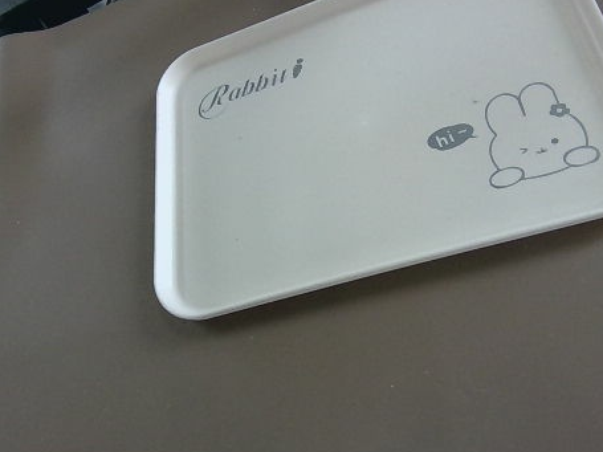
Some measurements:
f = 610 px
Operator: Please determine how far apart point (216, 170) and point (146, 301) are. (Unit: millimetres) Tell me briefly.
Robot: The estimated distance from point (146, 301) to point (216, 170) is 101 millimeters.
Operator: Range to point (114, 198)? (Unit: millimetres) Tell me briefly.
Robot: From the lens, point (114, 198) is about 461 millimeters away.
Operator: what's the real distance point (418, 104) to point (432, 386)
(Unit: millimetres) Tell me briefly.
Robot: The real-world distance between point (418, 104) and point (432, 386) is approximately 177 millimeters.
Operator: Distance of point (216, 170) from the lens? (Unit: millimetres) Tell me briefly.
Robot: Relative to the camera, point (216, 170) sits at a depth of 433 millimeters.
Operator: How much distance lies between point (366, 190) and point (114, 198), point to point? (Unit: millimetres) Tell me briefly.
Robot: Between point (366, 190) and point (114, 198), the distance is 197 millimeters.
